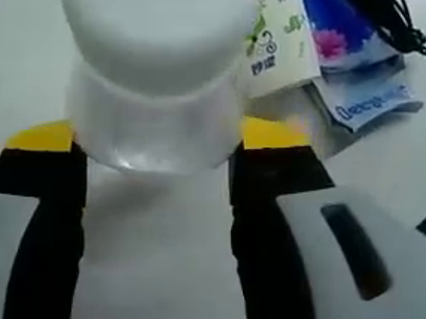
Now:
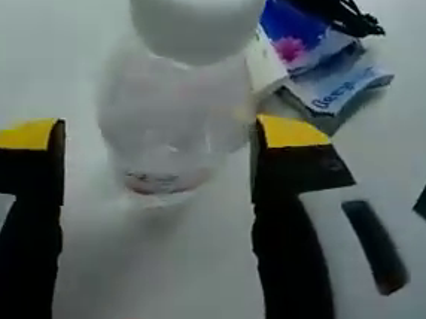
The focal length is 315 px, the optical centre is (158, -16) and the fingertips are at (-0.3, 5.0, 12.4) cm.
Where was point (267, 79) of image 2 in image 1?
[294, 74]
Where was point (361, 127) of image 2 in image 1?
[376, 147]
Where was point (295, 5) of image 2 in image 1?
out of view
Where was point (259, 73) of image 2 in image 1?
[288, 66]
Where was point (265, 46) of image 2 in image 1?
[304, 37]
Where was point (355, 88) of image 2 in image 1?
[382, 107]
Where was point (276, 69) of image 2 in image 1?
[308, 64]
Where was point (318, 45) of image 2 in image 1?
[359, 49]
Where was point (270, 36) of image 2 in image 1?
[314, 24]
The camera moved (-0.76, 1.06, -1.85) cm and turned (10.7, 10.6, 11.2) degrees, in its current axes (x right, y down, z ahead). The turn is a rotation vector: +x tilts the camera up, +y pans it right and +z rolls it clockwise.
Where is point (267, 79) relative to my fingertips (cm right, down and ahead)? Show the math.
In image 1: (294, 74)
Lens distortion: large, but it mostly cancels out here
With the camera's turn undone = (294, 74) rotated by (-10.7, -10.6, -11.2) degrees = (256, 110)
Shift in y = 110 - 79 = 31 px
Pixels from centre = 110 - (-16) = 126 px
Depth = (focal length * move down - pixels from centre * move ahead) / shift = (315 * 1.06 - 126 * (-1.85)) / 31 = (333.9 - (-233.1)) / 31 = 567 / 31 = 18.3 cm
Right of the camera: about 6.8 cm
Down from the camera: about 6.0 cm
Offset = (right, down, depth) - fingertips = (6.8, 6.0, 18.3) - (-0.3, 5.0, 12.4) = (7.1, 1.0, 5.9) cm
Between the fingers? no
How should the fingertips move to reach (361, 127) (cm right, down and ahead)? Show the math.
In image 1: (376, 147)
Lens distortion: too large to triangulate
Depth: about 20.7 cm
Right of the camera: about 17.3 cm
Down from the camera: about 12.2 cm
Offset = (right, down, depth) - fingertips = (17.3, 12.2, 20.7) - (-0.3, 5.0, 12.4) = (17.6, 7.2, 8.3) cm
Between the fingers? no
